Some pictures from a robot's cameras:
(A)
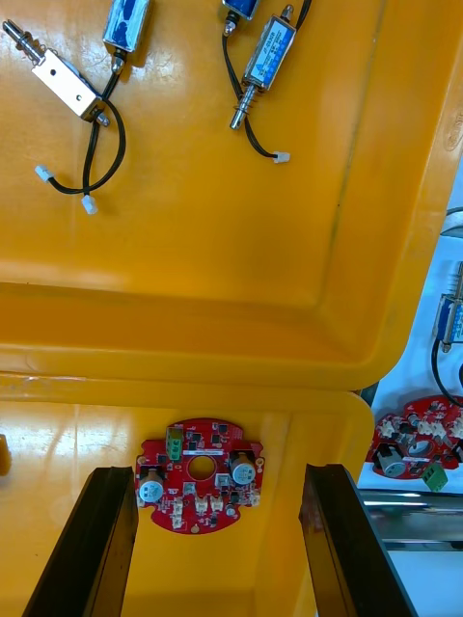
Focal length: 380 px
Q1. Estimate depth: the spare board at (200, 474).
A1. about 27.2 cm

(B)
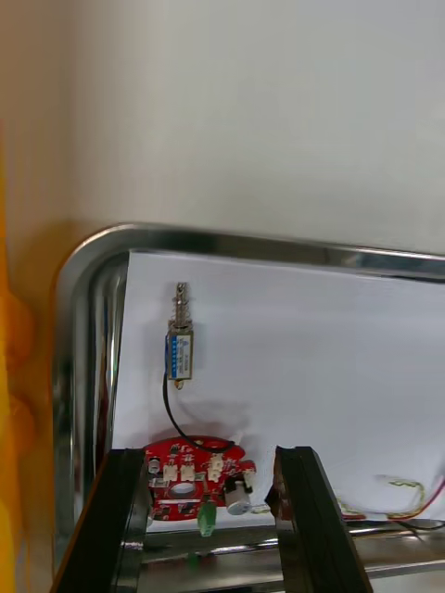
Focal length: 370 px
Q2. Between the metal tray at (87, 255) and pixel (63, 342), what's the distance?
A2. about 4.7 cm

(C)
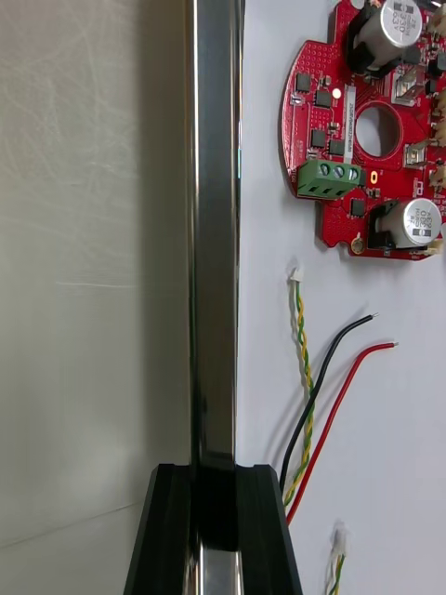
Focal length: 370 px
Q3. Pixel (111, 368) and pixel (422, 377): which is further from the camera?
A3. pixel (422, 377)

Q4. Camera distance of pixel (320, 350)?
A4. about 14.2 cm

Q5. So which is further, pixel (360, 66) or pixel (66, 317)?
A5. pixel (360, 66)

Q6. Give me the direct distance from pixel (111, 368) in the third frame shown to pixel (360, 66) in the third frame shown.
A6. about 13.6 cm

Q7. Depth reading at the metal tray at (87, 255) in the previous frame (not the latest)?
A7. about 15.8 cm

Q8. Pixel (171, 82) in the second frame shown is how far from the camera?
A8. about 16.6 cm

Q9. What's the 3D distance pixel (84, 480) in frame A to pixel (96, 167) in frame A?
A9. about 21.3 cm

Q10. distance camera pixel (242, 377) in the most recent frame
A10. about 12.9 cm

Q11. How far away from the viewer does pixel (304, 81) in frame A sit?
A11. about 20.0 cm

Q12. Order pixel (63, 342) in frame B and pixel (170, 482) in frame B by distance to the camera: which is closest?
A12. pixel (63, 342) in frame B

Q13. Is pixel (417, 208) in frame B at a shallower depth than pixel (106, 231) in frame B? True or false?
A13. false

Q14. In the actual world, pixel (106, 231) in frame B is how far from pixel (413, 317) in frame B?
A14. about 20.1 cm

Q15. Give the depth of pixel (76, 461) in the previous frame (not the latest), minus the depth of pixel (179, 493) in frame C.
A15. 11.7 cm

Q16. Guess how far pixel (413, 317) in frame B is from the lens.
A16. about 23.9 cm

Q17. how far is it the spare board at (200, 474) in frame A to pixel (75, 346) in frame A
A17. about 15.5 cm

